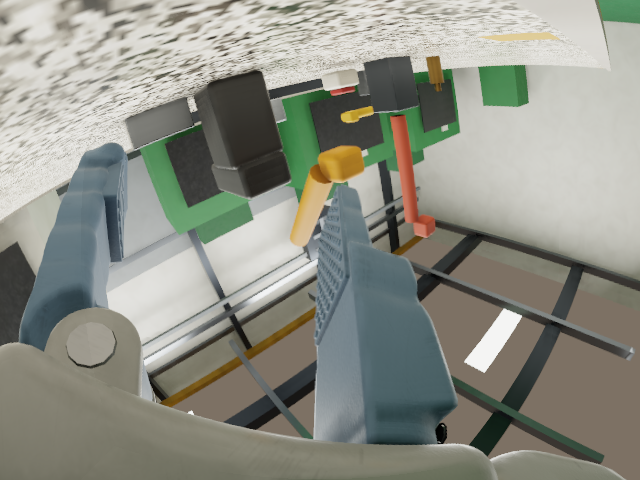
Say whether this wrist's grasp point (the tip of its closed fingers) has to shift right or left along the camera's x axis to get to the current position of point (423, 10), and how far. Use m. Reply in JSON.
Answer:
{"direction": "right", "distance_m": 0.045}

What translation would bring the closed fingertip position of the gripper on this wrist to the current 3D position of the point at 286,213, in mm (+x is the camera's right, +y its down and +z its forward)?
(-619, -474, 5419)

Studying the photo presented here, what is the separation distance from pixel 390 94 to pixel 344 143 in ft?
9.413

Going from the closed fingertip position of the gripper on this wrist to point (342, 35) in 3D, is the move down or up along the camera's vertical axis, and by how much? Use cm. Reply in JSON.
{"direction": "up", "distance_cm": 10.8}

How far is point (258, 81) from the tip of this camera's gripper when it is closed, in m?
0.147

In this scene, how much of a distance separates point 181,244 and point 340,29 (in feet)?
15.970

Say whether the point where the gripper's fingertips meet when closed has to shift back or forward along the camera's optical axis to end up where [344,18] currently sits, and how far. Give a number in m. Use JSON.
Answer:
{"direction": "back", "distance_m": 0.034}

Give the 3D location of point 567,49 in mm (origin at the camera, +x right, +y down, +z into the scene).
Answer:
(359, -276, 275)

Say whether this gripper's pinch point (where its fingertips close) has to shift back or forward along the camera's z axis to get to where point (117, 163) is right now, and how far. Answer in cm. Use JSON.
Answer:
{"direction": "back", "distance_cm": 4.5}

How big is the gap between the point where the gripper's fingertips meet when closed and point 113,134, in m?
0.307

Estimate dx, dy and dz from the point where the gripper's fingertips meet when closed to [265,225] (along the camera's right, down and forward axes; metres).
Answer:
(-0.974, -0.246, 5.221)

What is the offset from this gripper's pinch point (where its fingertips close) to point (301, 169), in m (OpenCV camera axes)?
(-0.194, -0.716, 2.945)

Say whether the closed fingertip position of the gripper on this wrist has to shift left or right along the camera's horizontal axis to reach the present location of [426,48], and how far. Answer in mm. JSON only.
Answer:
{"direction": "right", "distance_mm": 122}

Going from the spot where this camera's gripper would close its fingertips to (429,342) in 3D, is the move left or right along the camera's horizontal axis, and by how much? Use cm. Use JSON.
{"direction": "right", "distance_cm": 2.1}

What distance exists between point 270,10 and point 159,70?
63mm

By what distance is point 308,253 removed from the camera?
5505 millimetres

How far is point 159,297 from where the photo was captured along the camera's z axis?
447.4 centimetres

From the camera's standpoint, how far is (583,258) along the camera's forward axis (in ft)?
14.763

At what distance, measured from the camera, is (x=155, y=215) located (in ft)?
13.489

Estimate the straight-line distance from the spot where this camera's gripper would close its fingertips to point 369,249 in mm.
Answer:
59
